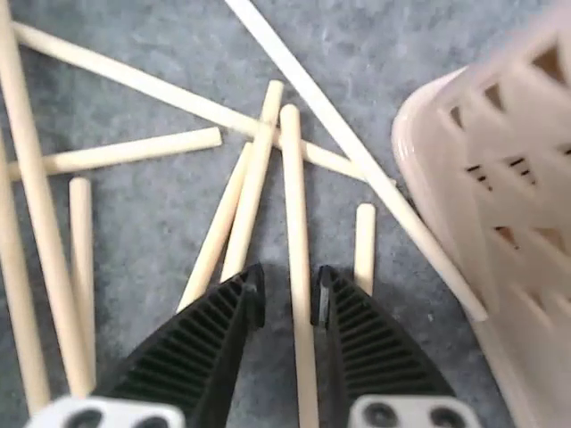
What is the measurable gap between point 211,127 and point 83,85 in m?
0.04

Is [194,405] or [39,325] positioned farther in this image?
[39,325]

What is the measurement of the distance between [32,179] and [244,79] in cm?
7.1

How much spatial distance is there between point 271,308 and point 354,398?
5.6cm

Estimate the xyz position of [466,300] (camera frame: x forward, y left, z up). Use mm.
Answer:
(131, -56, -28)

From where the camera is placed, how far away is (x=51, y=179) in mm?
126

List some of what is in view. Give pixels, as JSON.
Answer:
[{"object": "basket", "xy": [500, 224]}]

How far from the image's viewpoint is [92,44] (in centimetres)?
12.8

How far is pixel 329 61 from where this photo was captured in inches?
5.35

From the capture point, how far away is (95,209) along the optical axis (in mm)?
127

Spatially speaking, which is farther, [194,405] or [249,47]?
[249,47]

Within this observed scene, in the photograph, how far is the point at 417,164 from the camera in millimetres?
133

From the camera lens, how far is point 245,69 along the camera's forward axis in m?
0.13

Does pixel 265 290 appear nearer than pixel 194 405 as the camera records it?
No

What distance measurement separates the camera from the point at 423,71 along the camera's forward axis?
5.45 inches

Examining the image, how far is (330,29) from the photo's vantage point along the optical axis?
13.6cm

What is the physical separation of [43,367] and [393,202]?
0.389 feet

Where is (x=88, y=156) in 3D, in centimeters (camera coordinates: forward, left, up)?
(12.5, 6.3, 1.8)
